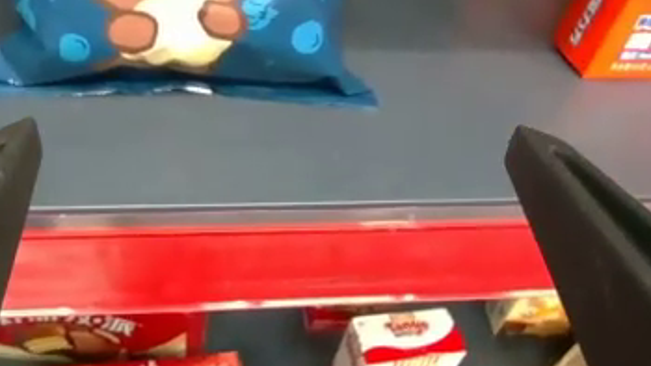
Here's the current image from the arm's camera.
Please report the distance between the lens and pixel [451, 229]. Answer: approx. 309 millimeters
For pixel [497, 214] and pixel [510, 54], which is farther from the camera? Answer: pixel [510, 54]
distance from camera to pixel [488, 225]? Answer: approx. 313 millimeters
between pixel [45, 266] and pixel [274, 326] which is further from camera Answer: pixel [274, 326]
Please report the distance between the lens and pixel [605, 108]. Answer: approx. 391 millimeters
